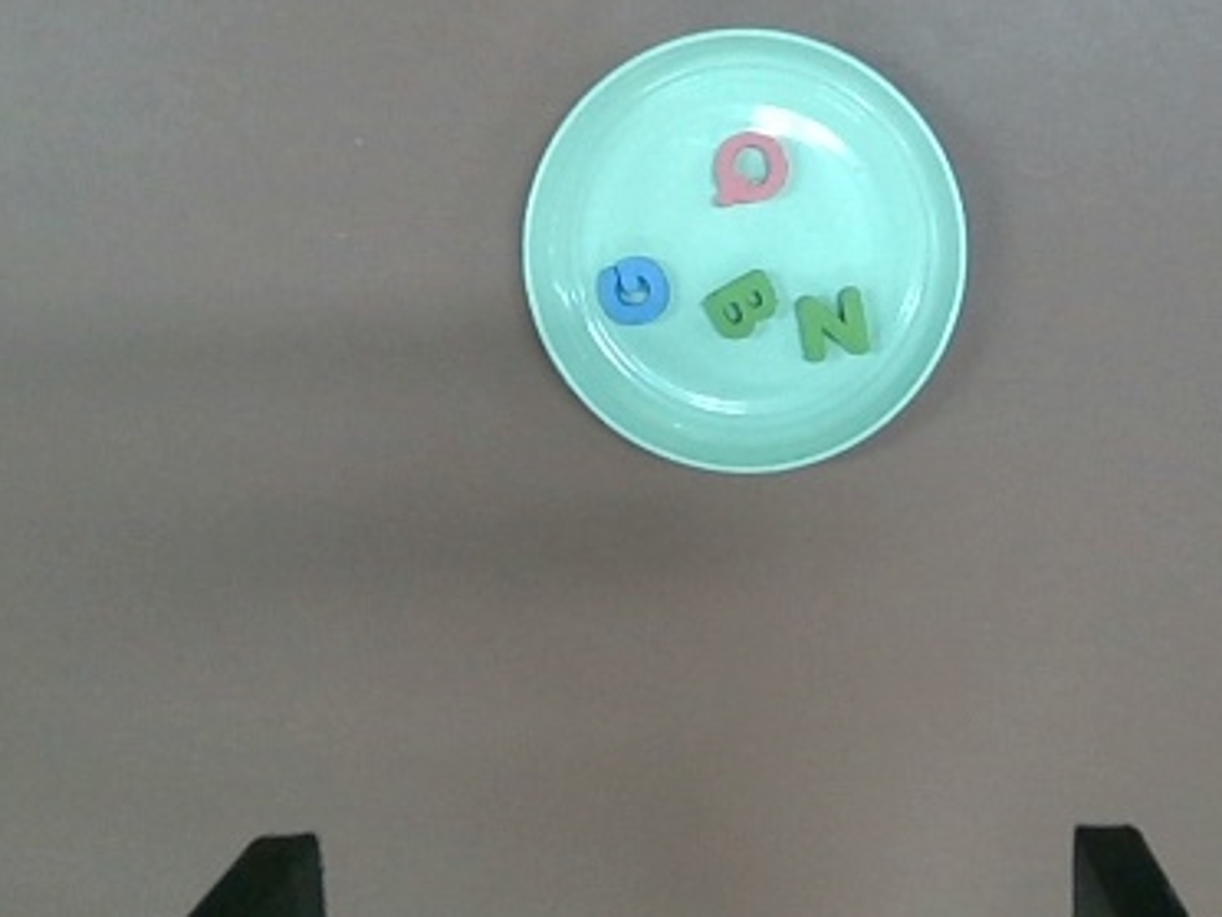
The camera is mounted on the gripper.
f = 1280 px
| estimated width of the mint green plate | 19.7 centimeters |
